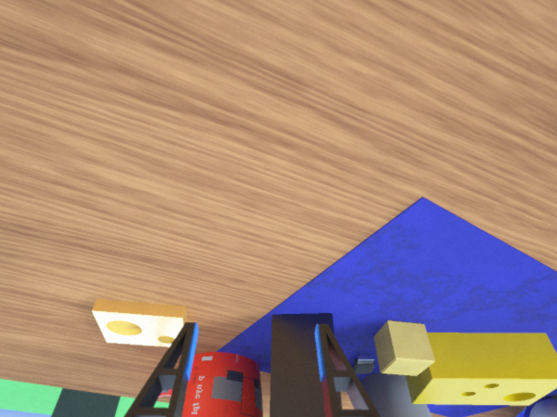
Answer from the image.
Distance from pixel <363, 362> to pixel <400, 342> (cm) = 7.3
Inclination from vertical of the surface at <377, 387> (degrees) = 12
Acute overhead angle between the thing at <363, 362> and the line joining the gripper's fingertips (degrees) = 83
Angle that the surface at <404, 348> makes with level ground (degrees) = 90
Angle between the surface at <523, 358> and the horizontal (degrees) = 90
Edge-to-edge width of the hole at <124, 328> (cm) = 2.7
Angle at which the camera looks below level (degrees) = 43
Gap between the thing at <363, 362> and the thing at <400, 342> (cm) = 3.5
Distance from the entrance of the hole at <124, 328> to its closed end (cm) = 0.6
